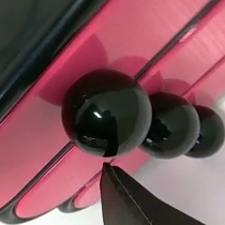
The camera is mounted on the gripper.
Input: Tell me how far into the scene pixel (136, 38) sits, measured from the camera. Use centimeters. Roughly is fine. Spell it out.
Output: Fourteen centimetres.
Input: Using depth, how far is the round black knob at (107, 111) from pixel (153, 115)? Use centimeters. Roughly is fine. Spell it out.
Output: Six centimetres.
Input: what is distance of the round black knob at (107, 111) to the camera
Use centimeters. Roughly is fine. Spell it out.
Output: Thirteen centimetres.
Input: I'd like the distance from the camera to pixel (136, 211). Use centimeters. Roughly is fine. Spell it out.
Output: Ten centimetres.
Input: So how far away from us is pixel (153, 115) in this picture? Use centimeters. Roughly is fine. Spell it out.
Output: Nineteen centimetres.
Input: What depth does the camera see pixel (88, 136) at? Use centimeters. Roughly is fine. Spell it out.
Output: Fourteen centimetres.
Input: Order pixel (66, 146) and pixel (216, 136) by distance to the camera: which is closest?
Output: Pixel (66, 146).
